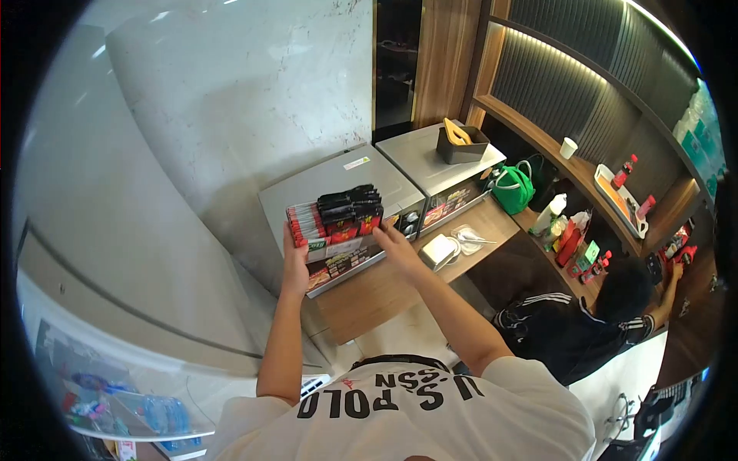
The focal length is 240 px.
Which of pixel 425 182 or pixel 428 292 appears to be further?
pixel 425 182

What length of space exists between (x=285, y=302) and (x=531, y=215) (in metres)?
1.264

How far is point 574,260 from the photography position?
0.881 meters

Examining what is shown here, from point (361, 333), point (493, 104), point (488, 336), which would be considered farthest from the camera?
point (493, 104)

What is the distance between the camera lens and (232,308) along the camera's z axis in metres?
0.526

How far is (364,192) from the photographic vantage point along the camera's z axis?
522 mm

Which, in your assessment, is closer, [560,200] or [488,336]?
[488,336]

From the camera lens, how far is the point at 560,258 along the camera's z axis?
0.880m

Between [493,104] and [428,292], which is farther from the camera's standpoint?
[493,104]

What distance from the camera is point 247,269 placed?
1018 millimetres

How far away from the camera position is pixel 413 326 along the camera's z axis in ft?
4.827

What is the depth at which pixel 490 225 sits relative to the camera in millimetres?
1023

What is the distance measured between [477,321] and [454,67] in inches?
39.52

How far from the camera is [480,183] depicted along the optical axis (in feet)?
3.066

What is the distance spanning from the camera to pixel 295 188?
6.890ft

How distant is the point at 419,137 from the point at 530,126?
21.51 inches

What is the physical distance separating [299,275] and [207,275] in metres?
0.363

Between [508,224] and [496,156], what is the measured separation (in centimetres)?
37.2

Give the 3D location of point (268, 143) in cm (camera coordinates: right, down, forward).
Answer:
(-36.3, -29.8, 72.1)

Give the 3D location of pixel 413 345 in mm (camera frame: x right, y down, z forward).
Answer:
(295, 859, 1579)

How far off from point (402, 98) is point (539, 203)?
1.326 meters

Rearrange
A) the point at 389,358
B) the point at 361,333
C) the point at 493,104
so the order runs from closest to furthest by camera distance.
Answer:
the point at 389,358, the point at 361,333, the point at 493,104

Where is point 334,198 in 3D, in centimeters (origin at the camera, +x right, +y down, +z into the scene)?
(-8.3, -6.4, 49.2)
